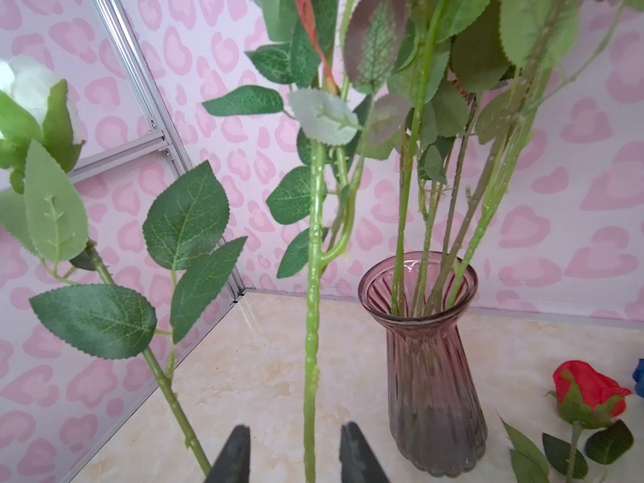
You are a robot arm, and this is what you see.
Getting the TCP in line with the white rose takes 131 millimeters to the left and 97 millimeters up.
The lateral offset of the vase from the gripper fingertips is 138 millimeters to the right.
